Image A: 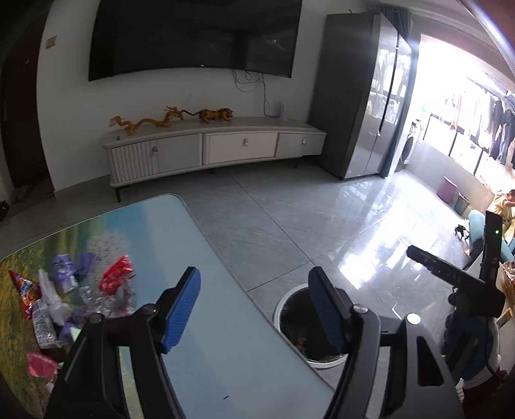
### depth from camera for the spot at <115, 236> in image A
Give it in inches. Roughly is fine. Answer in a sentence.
The spot at <115, 236> in image A has a depth from the camera of 12 in.

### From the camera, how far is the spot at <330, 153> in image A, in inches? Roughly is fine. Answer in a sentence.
From the lens, the spot at <330, 153> in image A is about 69 in away.

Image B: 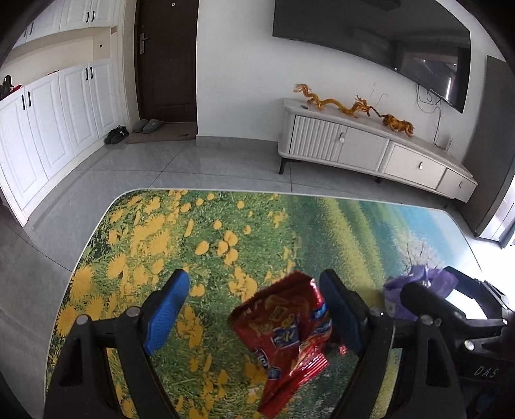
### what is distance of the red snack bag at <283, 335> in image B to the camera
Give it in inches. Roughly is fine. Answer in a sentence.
The red snack bag at <283, 335> in image B lies at roughly 3 in from the camera.

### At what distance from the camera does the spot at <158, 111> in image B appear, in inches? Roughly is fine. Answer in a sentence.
The camera sees the spot at <158, 111> in image B at a depth of 69 in.

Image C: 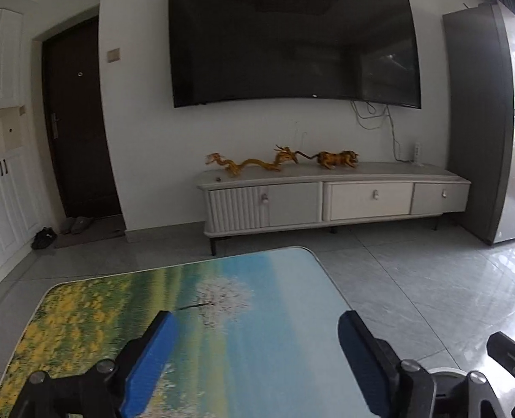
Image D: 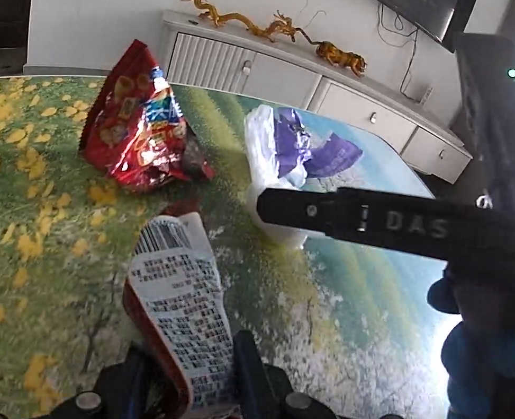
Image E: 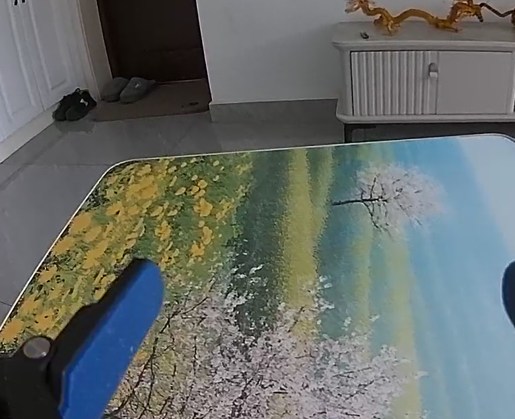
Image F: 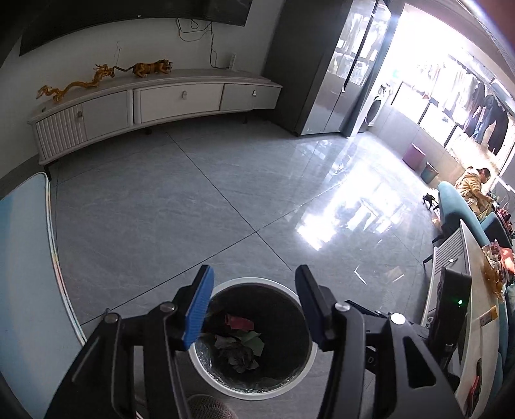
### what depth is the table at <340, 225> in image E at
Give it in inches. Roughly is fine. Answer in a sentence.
The z-distance from the camera to the table at <340, 225> in image E is 16 in.

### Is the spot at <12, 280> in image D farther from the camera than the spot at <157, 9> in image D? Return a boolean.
false

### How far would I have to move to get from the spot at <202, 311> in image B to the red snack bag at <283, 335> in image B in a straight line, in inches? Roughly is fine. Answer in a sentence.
Between the spot at <202, 311> in image B and the red snack bag at <283, 335> in image B, the distance is 3 in.

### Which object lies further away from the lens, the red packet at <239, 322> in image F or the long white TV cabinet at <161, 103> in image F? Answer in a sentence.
Between the red packet at <239, 322> in image F and the long white TV cabinet at <161, 103> in image F, the one lying at greater depth is the long white TV cabinet.

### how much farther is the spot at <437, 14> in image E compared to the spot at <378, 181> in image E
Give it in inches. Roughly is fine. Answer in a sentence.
The spot at <437, 14> in image E sits deeper in the scene than the spot at <378, 181> in image E, by 32 in.

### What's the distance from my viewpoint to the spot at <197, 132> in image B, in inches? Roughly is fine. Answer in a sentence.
The range from the camera to the spot at <197, 132> in image B is 52 in.

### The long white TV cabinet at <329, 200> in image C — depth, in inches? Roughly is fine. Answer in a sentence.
The depth of the long white TV cabinet at <329, 200> in image C is 54 in.

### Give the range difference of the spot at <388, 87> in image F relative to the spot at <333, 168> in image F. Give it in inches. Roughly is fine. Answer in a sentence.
Compared with the spot at <333, 168> in image F, the spot at <388, 87> in image F is farther from the lens by 29 in.

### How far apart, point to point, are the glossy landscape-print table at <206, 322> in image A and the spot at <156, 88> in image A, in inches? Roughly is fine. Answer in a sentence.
The vector from the glossy landscape-print table at <206, 322> in image A to the spot at <156, 88> in image A has a length of 55 in.

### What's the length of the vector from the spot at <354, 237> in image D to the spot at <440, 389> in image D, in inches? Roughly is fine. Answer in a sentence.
The 3D distance between the spot at <354, 237> in image D and the spot at <440, 389> in image D comes to 6 in.

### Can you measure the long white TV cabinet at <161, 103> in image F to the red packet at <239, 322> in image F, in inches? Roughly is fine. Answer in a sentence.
The segment joining the long white TV cabinet at <161, 103> in image F and the red packet at <239, 322> in image F has a length of 46 in.

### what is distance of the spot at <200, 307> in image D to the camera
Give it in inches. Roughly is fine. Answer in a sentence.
In camera coordinates, the spot at <200, 307> in image D has a depth of 4 in.

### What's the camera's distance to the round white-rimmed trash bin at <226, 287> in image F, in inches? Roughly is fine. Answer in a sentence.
The round white-rimmed trash bin at <226, 287> in image F has a depth from the camera of 14 in.

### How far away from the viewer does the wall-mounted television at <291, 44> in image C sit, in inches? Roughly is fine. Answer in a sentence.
From where the picture was taken, the wall-mounted television at <291, 44> in image C is about 49 in away.

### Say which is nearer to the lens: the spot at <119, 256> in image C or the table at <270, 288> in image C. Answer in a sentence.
In the depth comparison of the spot at <119, 256> in image C and the table at <270, 288> in image C, the closer one is the table at <270, 288> in image C.

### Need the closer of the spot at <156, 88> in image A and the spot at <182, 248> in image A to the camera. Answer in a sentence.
When the spot at <156, 88> in image A and the spot at <182, 248> in image A are compared by distance to the camera, the closer is the spot at <182, 248> in image A.

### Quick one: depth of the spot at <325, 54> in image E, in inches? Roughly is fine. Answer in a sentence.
In camera coordinates, the spot at <325, 54> in image E has a depth of 59 in.

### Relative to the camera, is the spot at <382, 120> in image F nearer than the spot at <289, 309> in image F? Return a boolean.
false

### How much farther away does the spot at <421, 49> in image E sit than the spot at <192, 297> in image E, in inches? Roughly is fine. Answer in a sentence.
Measured from the camera, the spot at <421, 49> in image E sits behind the spot at <192, 297> in image E by 30 in.

